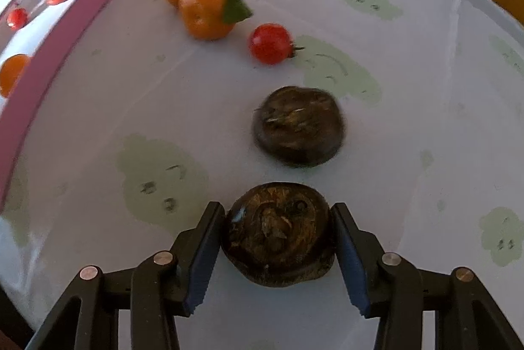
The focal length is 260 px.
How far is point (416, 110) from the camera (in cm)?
15.8
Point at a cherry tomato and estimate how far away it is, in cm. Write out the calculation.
Location: (271, 44)
Edge pixels: (251, 53), (289, 34)
Apparent size = √((289 - 251)² + (53 - 34)²) = 42 px
Real size ≈ 2.5 cm
Depth = focal length × real size / apparent size = 260 × 2.5 / 42 = 15.5 cm
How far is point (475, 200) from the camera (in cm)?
13.6
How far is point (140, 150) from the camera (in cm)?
13.2
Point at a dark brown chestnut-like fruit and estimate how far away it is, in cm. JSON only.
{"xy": [278, 235], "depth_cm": 9.6}
